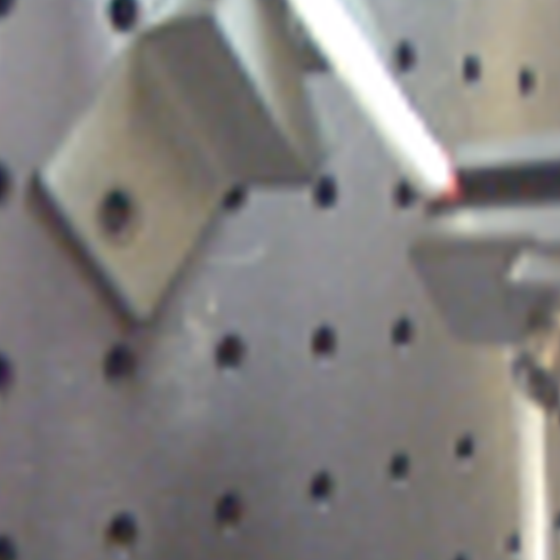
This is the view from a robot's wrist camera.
range to the point at (x=20, y=252): 14 cm.
the point at (x=412, y=76) z-depth: 20 cm.
more distant: the point at (x=108, y=276) or the point at (x=540, y=132): The point at (x=540, y=132).
camera distance difference the point at (x=428, y=76) vs the point at (x=76, y=444): 5 cm.
camera depth of the point at (x=124, y=204): 16 cm.
